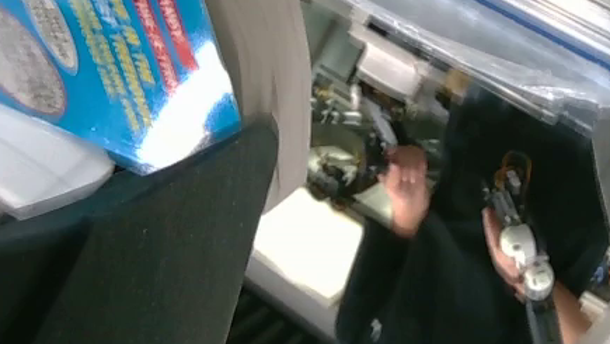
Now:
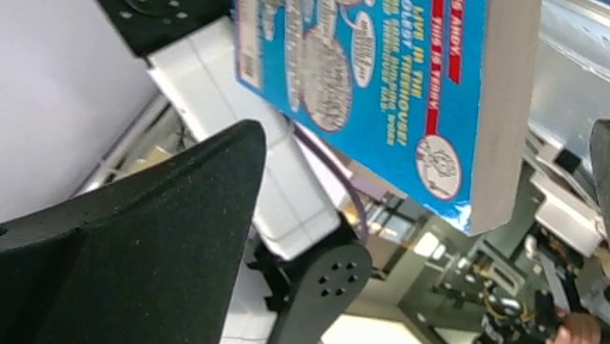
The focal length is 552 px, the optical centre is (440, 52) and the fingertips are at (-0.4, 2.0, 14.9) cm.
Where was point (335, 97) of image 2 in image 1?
[37, 76]
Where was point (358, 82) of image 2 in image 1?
[61, 61]
